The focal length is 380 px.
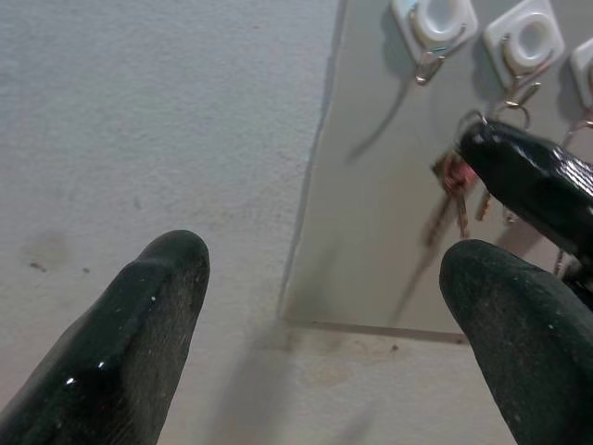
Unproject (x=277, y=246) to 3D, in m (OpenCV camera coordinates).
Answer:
(-0.015, 0.015, 0.240)

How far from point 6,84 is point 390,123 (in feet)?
0.67

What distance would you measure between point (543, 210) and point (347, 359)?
180mm

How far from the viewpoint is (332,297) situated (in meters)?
0.26

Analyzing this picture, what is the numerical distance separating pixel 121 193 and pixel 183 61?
0.08 meters

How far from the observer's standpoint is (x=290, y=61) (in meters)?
0.21

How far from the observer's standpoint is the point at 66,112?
0.636 ft

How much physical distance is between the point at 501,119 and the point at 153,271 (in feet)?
0.77

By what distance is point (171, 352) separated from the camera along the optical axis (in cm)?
7.7

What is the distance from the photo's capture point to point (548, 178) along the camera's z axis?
0.473 feet

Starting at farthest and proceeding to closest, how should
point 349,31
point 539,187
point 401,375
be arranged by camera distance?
1. point 401,375
2. point 349,31
3. point 539,187

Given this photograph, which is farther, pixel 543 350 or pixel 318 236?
pixel 318 236

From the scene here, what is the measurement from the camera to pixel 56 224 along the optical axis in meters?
0.21

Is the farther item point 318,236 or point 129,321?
point 318,236

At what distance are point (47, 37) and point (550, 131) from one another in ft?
0.96

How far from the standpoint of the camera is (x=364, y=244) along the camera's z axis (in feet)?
0.82

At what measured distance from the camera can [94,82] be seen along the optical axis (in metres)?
0.19

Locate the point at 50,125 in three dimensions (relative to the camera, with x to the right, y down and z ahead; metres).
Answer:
(-0.130, -0.050, 0.194)

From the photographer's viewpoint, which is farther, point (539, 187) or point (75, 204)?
point (75, 204)

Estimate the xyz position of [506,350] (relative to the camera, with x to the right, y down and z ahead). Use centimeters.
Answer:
(4.1, 2.6, 7.5)

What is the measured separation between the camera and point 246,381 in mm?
270

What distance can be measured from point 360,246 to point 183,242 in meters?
0.17

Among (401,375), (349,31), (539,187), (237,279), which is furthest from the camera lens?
(401,375)
